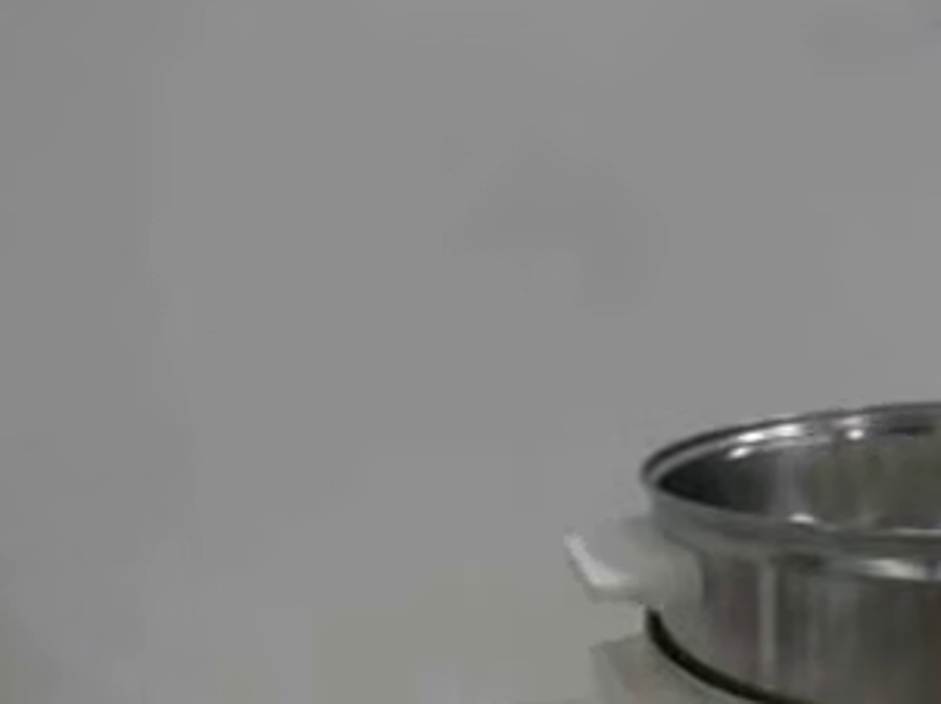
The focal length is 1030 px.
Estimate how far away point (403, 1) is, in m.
0.635
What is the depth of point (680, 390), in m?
0.730
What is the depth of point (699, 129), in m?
0.689
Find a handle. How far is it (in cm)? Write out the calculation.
Location: (637, 571)
Edges: (582, 581), (684, 550)
Size in pixels = √((684 - 582)² + (581 - 550)²) = 107 px
True size ≈ 4.3 cm
Distance = focal length · true size / size in pixels = 1030 · 4.3 / 107 = 41.4 cm
